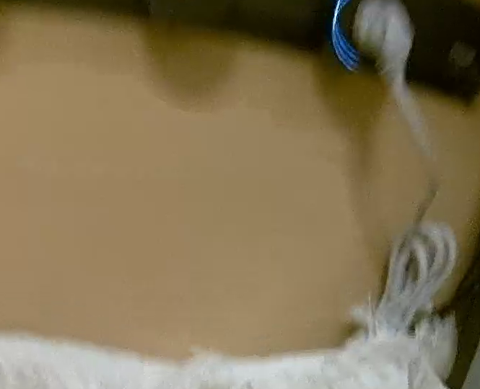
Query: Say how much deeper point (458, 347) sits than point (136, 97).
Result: approx. 4.0 in
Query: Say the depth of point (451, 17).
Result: approx. 14.8 in
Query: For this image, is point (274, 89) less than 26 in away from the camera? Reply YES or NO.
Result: YES
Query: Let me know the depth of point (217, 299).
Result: approx. 15.3 in
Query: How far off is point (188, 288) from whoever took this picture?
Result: approx. 14.9 in
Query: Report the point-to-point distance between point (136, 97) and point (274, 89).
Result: approx. 3.6 in
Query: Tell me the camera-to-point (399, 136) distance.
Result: approx. 16.0 in
